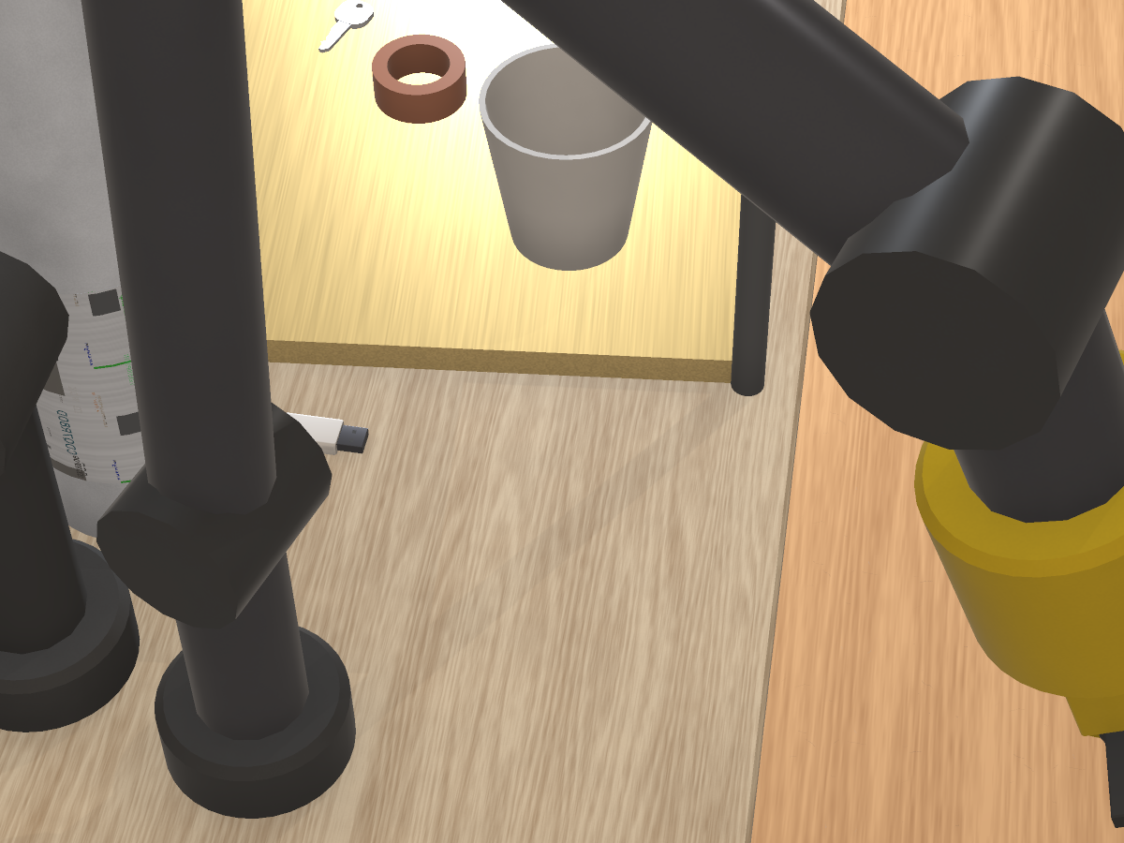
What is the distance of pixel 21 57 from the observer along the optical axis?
2.847ft

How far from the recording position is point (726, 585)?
1032mm

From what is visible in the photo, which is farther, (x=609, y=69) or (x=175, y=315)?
(x=175, y=315)

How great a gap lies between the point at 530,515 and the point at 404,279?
0.484 ft

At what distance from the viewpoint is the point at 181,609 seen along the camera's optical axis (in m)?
0.865

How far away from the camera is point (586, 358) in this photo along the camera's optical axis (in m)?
1.105

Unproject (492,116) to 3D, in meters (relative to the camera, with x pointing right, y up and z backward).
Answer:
(-0.032, 0.142, -1.111)

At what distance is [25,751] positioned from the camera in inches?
38.60

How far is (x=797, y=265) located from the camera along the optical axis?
3.809 feet

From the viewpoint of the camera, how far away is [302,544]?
1.050 m

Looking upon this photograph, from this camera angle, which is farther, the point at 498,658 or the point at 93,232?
the point at 498,658

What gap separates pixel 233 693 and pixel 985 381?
1.493ft

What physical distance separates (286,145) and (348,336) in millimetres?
139

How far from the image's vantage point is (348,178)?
1.185 metres

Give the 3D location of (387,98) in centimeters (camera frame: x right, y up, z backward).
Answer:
(-8.8, 16.3, -120.6)

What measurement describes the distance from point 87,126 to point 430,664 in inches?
10.74

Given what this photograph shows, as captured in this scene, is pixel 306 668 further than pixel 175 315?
Yes
